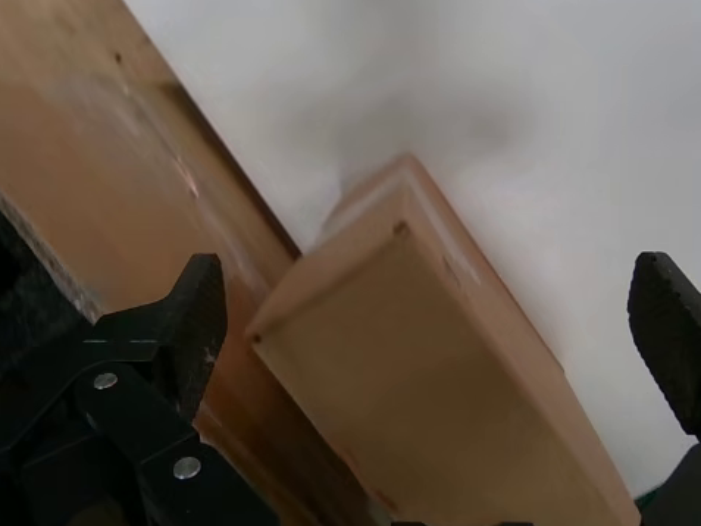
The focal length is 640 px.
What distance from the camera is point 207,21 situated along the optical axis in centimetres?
28.6

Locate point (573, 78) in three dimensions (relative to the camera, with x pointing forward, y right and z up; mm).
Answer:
(288, 103, 85)

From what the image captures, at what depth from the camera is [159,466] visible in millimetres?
90

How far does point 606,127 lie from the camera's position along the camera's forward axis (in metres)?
0.294

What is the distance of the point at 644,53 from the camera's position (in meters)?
0.282

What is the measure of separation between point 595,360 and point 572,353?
1.4 centimetres

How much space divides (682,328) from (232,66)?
0.228m

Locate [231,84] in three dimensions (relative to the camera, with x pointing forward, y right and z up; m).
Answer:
(0.295, -0.055, 0.083)

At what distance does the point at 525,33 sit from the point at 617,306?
5.70 inches

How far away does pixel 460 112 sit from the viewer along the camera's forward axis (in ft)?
0.969

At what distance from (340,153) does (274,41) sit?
0.193ft

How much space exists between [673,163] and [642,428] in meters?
0.145

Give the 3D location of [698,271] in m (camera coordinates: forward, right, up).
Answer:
(0.314, 0.176, -0.004)

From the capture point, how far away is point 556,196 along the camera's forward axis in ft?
1.004

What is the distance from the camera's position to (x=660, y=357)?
14.2 centimetres

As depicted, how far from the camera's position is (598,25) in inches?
11.00

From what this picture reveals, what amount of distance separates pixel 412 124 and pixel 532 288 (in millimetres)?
103

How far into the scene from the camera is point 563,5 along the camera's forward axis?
278 millimetres
